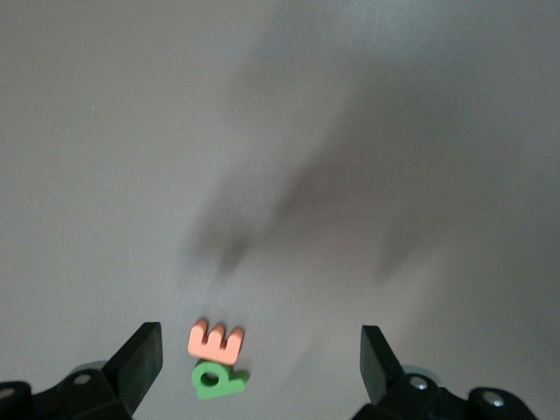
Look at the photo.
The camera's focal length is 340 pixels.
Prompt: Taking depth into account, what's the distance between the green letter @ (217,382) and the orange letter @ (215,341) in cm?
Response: The distance from the green letter @ (217,382) to the orange letter @ (215,341) is 3.0 centimetres.

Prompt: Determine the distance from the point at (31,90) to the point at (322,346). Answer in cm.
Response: The point at (322,346) lies at a distance from the point at (31,90) of about 23.5 centimetres.

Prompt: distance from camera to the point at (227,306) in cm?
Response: The camera sees the point at (227,306) at a depth of 21.3 centimetres.

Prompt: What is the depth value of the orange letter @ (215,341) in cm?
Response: The distance between the lens and the orange letter @ (215,341) is 21.0 centimetres.

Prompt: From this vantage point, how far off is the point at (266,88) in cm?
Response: The photo places the point at (266,88) at a depth of 19.2 centimetres.

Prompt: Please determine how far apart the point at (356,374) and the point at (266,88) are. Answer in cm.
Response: The distance separating the point at (356,374) and the point at (266,88) is roughly 18.3 centimetres.

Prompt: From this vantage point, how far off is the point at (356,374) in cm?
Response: The point at (356,374) lies at roughly 21.5 centimetres from the camera.

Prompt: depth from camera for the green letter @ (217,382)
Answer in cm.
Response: The green letter @ (217,382) lies at roughly 21.6 centimetres from the camera.

